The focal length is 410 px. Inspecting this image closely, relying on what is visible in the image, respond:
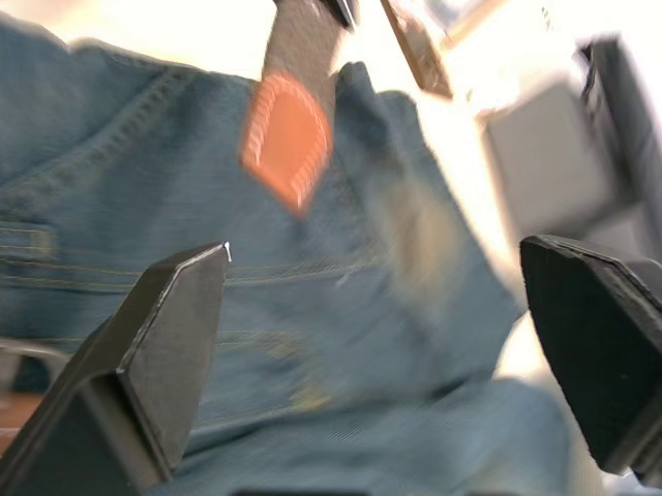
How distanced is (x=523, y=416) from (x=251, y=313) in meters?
0.247

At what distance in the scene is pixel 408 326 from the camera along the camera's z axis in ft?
0.956

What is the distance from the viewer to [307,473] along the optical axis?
0.603ft

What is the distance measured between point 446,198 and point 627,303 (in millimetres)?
371

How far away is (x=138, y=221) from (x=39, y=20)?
0.126 meters

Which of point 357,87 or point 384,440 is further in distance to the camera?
point 357,87

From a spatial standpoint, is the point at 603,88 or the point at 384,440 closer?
the point at 384,440

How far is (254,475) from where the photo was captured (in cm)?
17.0

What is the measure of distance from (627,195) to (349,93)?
0.976ft

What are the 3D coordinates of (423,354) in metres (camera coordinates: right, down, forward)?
(0.064, 0.080, 0.287)

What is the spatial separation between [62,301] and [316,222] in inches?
6.25

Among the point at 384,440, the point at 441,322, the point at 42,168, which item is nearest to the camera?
the point at 42,168

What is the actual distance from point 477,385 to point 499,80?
1.537ft

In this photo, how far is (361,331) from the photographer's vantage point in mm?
259

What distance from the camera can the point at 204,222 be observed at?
0.221 metres

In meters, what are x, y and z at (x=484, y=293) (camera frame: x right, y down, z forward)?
(0.146, 0.049, 0.390)

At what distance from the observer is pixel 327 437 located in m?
0.201

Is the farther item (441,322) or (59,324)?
(441,322)

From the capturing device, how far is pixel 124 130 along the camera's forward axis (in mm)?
206

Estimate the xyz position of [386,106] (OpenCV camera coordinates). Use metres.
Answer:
(0.054, -0.138, 0.410)

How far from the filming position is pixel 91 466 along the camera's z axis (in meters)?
0.056

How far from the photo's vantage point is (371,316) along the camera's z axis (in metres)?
0.272

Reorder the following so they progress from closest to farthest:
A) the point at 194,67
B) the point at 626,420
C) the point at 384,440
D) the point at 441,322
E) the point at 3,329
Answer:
the point at 626,420 < the point at 3,329 < the point at 384,440 < the point at 194,67 < the point at 441,322
